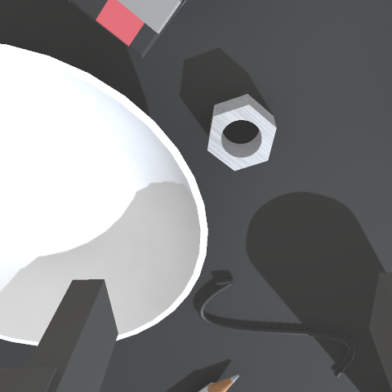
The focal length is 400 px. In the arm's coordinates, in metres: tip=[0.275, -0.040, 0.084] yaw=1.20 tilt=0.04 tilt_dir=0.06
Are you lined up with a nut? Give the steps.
Nut: pixel (247, 149)
Where the gripper would land: (237, 166)
Error right in the image: about 0.005 m
Error up in the image: about 0.012 m
Image right, in the arm's axes = (cos(yaw), sin(yaw)) = (cos(1.20), sin(1.20)) = (0.362, 0.932)
Image up, in the arm's axes = (-sin(yaw), cos(yaw)) = (-0.932, 0.362)
Move = error right * image right + error up * image up = 0.005 * (0.362, 0.932) + 0.012 * (-0.932, 0.362) = (-0.009, 0.009) m
Target = tip + move = (0.275, -0.040) + (-0.009, 0.009) = (0.266, -0.031) m
Distance to move = sqrt((-0.009)^2 + 0.009^2) = 0.013 m
Lined up (within 0.02 m)? 0.013 < 0.02, so yes
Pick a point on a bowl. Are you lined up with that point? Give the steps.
Bowl: pixel (77, 199)
Where the gripper would land: (237, 166)
Error right in the image: about -0.076 m
Error up in the image: about -0.012 m
Image right, in the arm's axes = (cos(yaw), sin(yaw)) = (cos(1.20), sin(1.20)) = (0.362, 0.932)
Image up, in the arm's axes = (-sin(yaw), cos(yaw)) = (-0.932, 0.362)
Move = error right * image right + error up * image up = -0.076 * (0.362, 0.932) + (-0.012) * (-0.932, 0.362) = (-0.016, -0.075) m
Target = tip + move = (0.275, -0.040) + (-0.016, -0.075) = (0.259, -0.115) m
Distance to move = sqrt((-0.016)^2 + (-0.075)^2) = 0.077 m
Lined up (within 0.02 m)? 0.077 >= 0.02, so no
